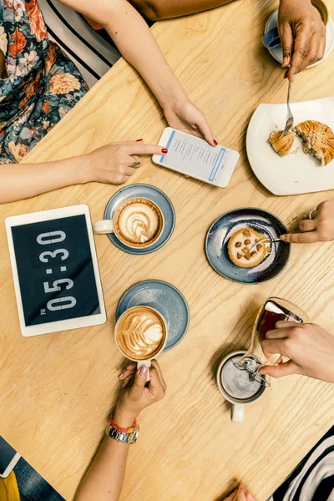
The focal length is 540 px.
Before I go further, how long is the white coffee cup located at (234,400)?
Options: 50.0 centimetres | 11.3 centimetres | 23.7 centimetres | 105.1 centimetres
11.3 centimetres
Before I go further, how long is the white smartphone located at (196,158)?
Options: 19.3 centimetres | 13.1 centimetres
13.1 centimetres
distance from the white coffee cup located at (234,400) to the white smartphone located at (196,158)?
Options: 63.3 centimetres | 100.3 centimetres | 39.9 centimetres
39.9 centimetres
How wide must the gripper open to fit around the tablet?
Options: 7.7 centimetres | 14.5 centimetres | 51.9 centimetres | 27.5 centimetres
14.5 centimetres
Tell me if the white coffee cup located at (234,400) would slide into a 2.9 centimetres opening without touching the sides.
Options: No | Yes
No
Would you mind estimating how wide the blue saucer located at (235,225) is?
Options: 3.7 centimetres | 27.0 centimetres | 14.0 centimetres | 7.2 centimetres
14.0 centimetres
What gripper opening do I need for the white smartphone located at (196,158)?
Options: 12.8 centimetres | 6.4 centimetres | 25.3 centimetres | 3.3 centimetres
6.4 centimetres
